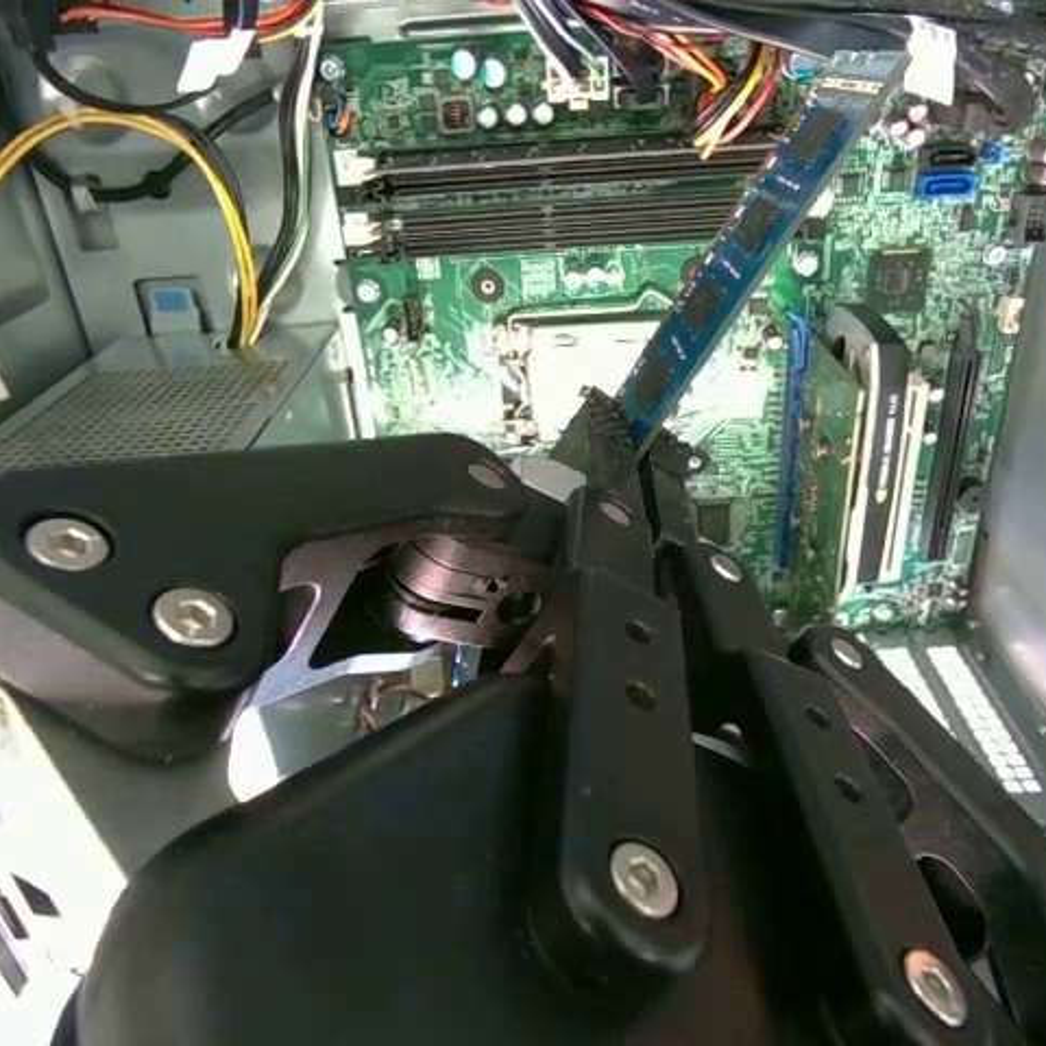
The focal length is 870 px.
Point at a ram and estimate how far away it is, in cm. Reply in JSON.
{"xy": [742, 249], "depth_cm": 15.8}
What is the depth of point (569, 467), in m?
0.145
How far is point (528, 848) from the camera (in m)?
0.069
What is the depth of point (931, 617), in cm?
38.1
